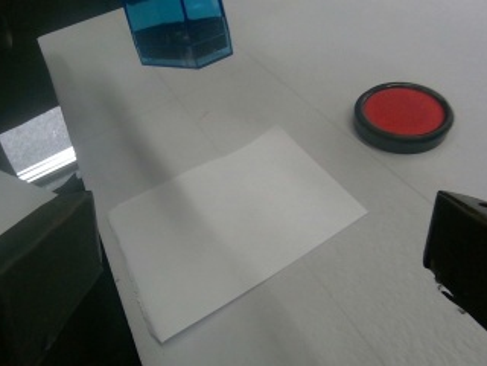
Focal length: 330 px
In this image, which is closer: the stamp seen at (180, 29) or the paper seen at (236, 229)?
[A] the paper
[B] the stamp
[B]

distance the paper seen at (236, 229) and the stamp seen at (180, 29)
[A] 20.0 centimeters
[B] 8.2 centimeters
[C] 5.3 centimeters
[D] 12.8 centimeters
[D]

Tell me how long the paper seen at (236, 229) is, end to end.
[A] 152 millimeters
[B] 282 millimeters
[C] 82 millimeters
[A]

